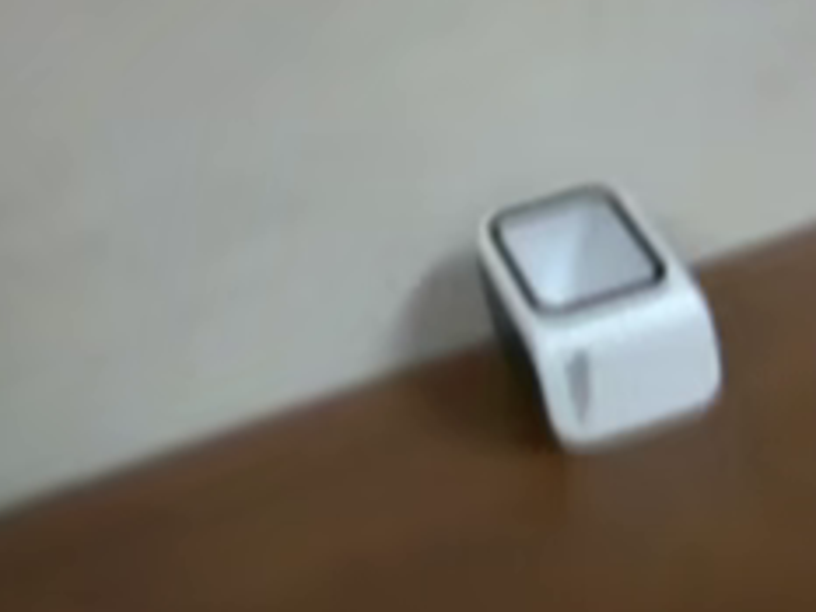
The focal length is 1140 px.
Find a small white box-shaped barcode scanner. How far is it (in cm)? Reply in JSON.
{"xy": [593, 288], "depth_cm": 57.9}
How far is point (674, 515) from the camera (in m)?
0.517
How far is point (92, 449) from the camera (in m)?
0.670
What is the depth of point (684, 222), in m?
0.699
